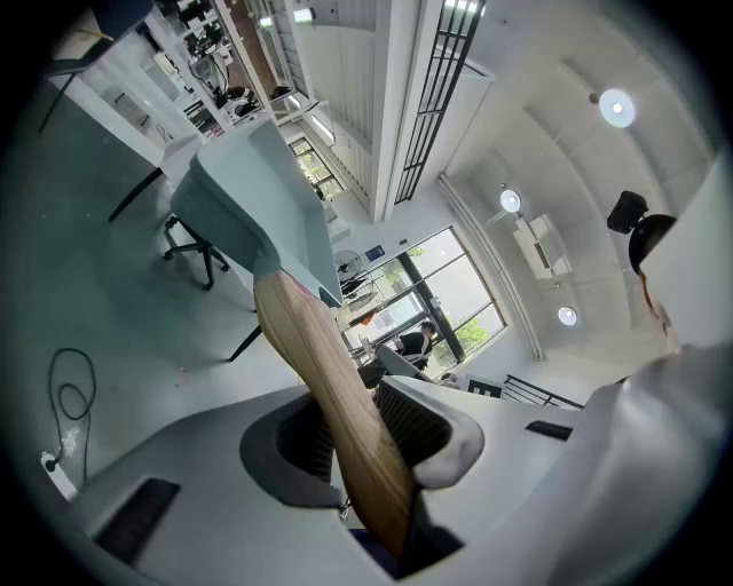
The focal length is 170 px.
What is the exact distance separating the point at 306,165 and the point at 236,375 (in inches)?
242.13

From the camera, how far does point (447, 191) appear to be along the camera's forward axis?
13.420ft

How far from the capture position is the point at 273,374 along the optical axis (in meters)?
1.361

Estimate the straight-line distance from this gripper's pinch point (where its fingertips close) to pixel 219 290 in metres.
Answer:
1.657

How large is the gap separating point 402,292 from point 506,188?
388.1 cm

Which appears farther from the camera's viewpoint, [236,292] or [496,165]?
[496,165]

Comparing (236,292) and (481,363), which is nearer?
(236,292)

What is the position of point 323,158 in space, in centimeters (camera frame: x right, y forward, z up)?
(-133.5, 463.3, 431.6)

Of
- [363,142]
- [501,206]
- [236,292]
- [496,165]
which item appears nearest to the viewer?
[236,292]

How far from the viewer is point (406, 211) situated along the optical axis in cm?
442.5

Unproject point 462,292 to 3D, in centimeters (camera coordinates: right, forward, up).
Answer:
(270.1, 444.7, 1.1)

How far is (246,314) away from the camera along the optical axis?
145.5 centimetres

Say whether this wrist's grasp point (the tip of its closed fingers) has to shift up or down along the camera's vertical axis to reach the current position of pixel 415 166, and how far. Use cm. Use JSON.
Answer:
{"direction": "up", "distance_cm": 272.5}

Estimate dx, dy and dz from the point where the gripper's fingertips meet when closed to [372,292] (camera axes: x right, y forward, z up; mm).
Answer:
(171, 3989, 63)

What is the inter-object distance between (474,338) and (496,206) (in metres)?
3.822

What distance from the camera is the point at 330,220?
4.022 meters

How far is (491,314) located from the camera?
4.398 m

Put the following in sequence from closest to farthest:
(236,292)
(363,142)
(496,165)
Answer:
(236,292) < (363,142) < (496,165)

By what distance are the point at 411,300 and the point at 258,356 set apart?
3.832 meters

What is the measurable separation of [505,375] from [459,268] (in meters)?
3.478

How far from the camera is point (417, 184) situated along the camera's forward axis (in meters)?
4.124

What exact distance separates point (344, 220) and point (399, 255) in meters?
1.682

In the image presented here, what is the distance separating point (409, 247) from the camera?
4.366 meters

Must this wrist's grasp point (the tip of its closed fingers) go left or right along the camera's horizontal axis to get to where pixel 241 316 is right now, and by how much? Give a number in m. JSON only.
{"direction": "left", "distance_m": 1.131}

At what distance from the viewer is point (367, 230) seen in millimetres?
4364

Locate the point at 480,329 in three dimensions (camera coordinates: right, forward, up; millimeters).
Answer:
(3301, 4365, -1042)

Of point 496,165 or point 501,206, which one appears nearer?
point 496,165
